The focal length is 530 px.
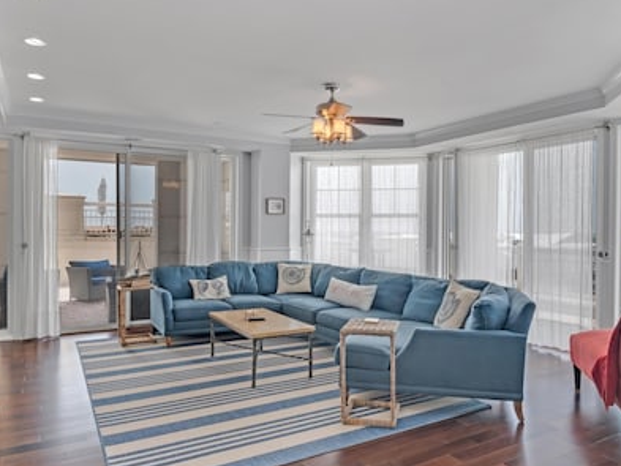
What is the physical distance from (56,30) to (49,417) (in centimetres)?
262

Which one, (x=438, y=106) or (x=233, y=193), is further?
(x=233, y=193)

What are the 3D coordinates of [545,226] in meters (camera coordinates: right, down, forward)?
(2.67, -0.07, 5.86)

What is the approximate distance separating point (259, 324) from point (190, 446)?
65.3 inches

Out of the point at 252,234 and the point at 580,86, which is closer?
the point at 580,86

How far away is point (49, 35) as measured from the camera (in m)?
3.69

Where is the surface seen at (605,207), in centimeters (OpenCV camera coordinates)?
(300, -26, 523)

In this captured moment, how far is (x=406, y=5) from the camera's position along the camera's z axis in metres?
3.04

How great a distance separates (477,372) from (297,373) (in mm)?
1697

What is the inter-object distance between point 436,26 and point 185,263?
5.06 metres

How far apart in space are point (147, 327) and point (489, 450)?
4.61 meters

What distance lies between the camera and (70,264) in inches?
267

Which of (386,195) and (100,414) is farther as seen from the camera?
(386,195)

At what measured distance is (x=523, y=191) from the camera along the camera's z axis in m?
6.13

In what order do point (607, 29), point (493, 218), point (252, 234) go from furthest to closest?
point (252, 234) → point (493, 218) → point (607, 29)

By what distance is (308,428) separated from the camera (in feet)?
11.5

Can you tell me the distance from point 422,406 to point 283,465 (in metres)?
1.34

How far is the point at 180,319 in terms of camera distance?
5878mm

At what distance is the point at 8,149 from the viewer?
6.34 metres

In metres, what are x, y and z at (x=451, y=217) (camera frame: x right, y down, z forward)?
(1.92, -0.22, 7.13)

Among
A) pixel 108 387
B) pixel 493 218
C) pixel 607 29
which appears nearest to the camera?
pixel 607 29

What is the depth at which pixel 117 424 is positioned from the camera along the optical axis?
11.9ft

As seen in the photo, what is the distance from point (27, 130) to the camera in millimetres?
6207
